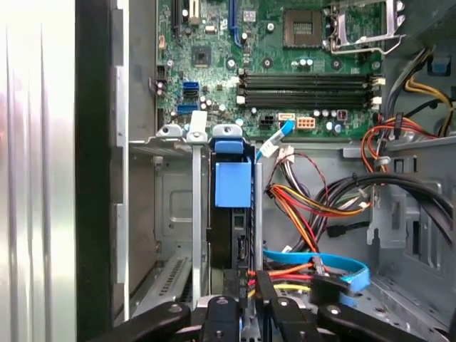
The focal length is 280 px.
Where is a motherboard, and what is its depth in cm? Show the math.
Location: (254, 63)
Edge pixels: (157, 69), (381, 69)
Apparent size = 381 - 157 = 224 px
Physical size ≈ 24.6 cm
Distance from the camera = focal length × physical size / apparent size = 280 × 24.6 / 224 = 30.8 cm
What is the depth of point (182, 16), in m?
0.30
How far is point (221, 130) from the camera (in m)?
0.17
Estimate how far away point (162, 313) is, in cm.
9.8
